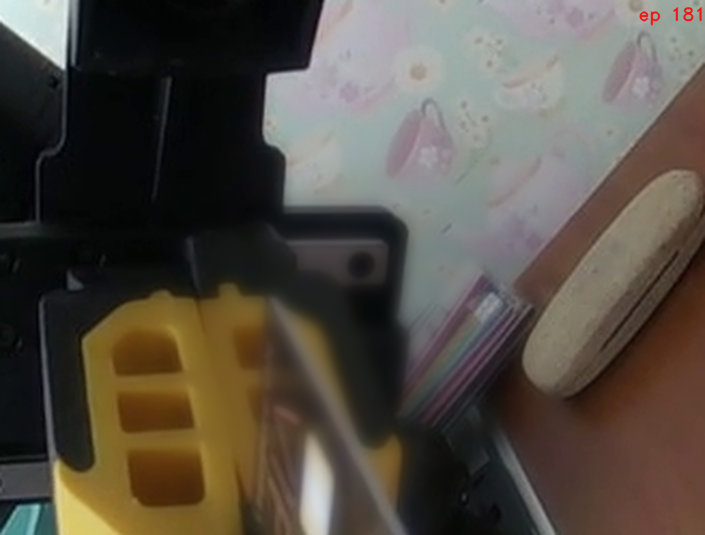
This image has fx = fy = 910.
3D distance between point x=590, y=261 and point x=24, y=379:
0.43 m
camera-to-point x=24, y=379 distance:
0.17 m
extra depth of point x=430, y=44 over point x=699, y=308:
0.18 m
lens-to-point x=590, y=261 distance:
0.54 m
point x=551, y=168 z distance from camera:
0.72 m
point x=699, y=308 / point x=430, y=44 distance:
0.29 m
